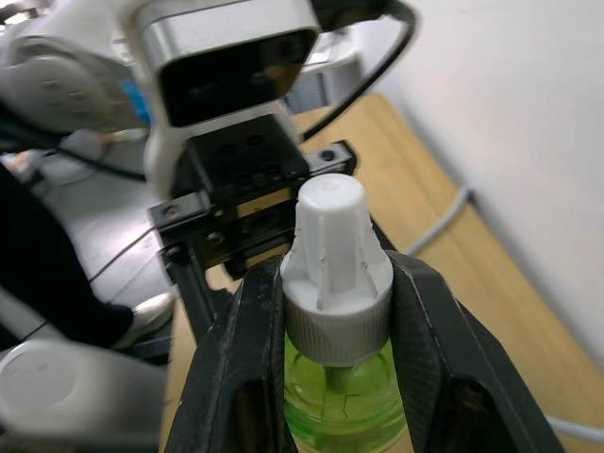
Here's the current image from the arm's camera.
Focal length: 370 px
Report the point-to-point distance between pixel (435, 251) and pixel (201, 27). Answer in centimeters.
About 29.0 cm.
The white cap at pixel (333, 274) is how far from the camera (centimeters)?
About 7.7 cm.
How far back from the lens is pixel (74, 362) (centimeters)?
About 33.9 cm.
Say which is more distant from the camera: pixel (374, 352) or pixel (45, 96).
Pixel (45, 96).
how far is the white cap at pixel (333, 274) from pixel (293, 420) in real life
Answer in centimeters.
About 5.1 cm.
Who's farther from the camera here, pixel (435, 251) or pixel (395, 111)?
Pixel (395, 111).
